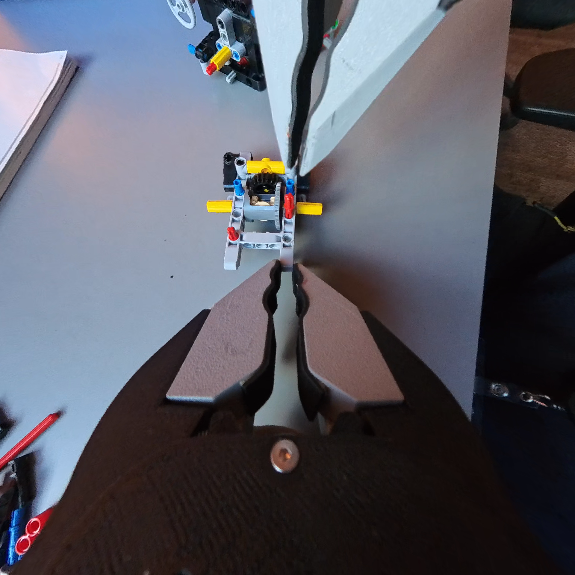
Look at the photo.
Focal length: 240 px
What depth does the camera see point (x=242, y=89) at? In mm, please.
roughly 200 mm
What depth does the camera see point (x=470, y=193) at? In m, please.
roughly 0.167 m
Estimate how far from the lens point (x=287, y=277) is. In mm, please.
roughly 157 mm
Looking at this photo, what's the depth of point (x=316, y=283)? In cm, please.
roughly 11.1 cm
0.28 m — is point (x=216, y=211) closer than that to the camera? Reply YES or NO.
YES
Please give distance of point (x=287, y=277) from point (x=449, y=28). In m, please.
roughly 0.261 m
